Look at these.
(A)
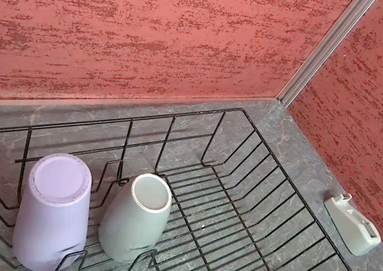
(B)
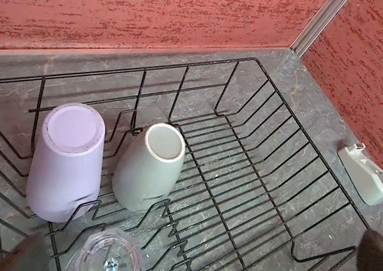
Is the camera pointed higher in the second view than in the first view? no
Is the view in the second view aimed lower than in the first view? yes
